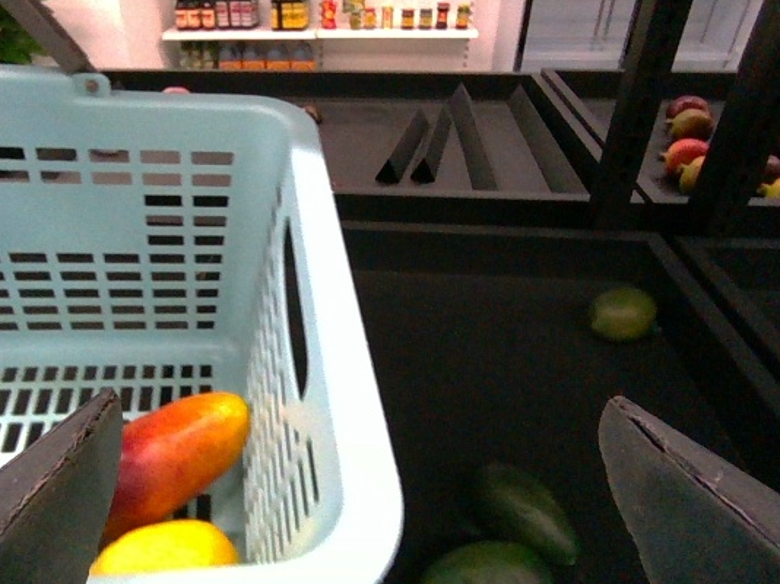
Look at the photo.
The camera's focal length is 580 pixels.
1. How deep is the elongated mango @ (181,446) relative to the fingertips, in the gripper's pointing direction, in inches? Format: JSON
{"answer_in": 5.9}
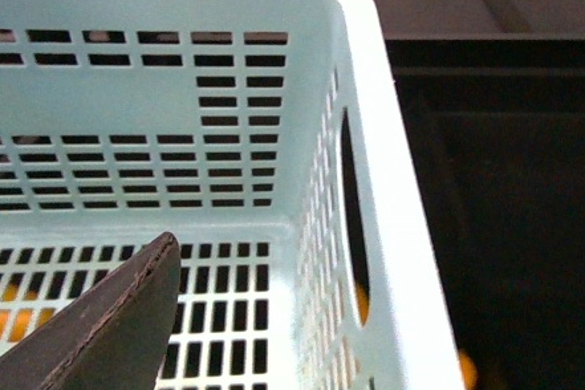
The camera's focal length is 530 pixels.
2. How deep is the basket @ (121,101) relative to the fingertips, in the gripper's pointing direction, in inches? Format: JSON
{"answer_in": 8.0}
